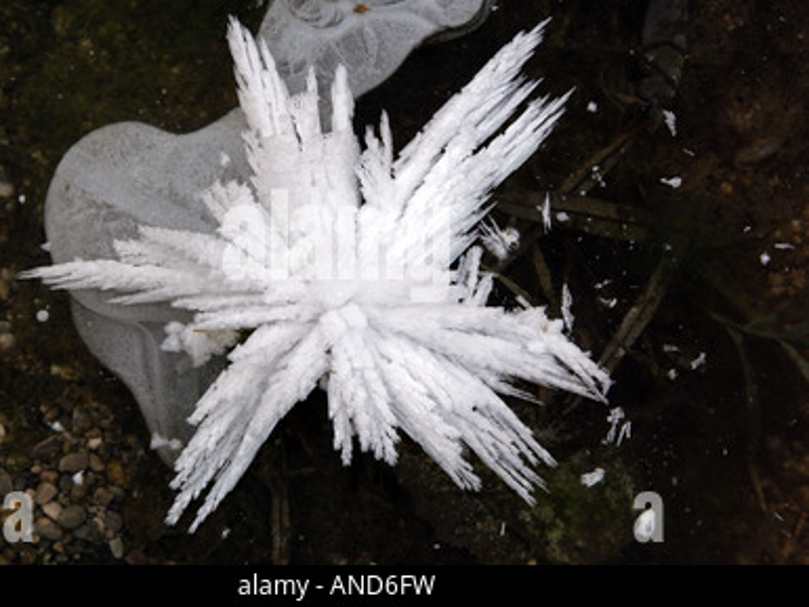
How far is the white ice crystal located at (356, 282) from where the picture was taken? Report lengths in inches. Roughly is fine. -> 10 inches.
